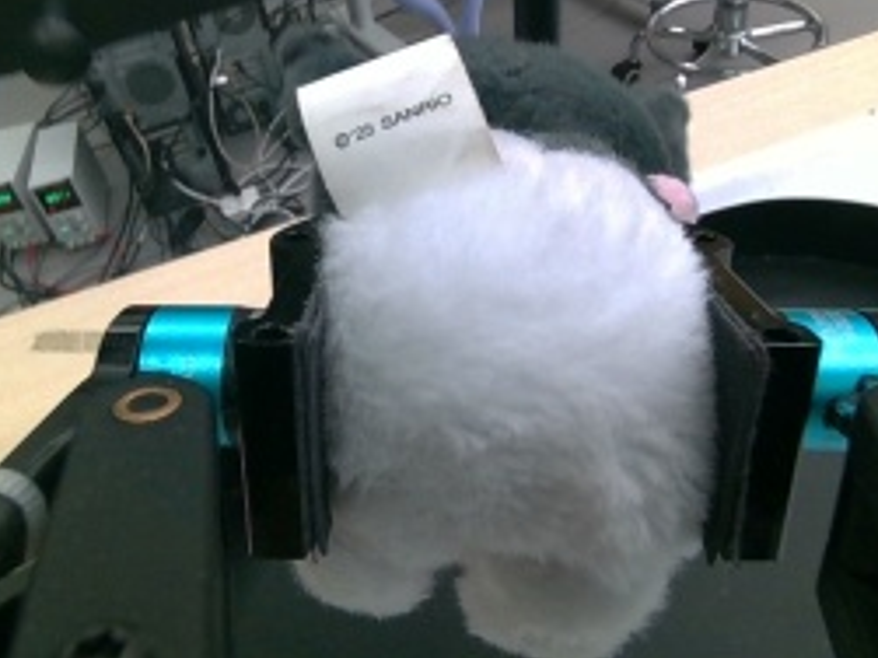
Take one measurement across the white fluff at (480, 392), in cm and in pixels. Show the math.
True size ≈ 4.1 cm
Edges: (331, 381), (711, 411)
Size in pixels = √((711 − 331)² + (411 − 381)²) = 381 px
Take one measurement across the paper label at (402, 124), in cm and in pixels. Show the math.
True size ≈ 2.3 cm
Edges: (315, 156), (473, 99)
Size in pixels = √((473 − 315)² + (156 − 99)²) = 168 px
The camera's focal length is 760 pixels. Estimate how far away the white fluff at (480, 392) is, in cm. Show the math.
Distance from the camera = focal length × true size ÷ size in pixels = 760 × 4.1 ÷ 381 = 8.2 cm
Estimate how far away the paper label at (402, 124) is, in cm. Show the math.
Distance from the camera = focal length × true size ÷ size in pixels = 760 × 2.3 ÷ 168 = 10.4 cm
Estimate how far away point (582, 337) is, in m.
0.079
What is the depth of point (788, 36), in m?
1.466
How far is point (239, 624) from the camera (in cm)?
22.5
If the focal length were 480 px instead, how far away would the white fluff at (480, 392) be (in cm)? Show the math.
Distance from the camera = focal length × true size ÷ size in pixels = 480 × 4.1 ÷ 381 = 5.2 cm
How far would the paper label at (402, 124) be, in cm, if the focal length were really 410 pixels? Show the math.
Distance from the camera = focal length × true size ÷ size in pixels = 410 × 2.3 ÷ 168 = 5.6 cm
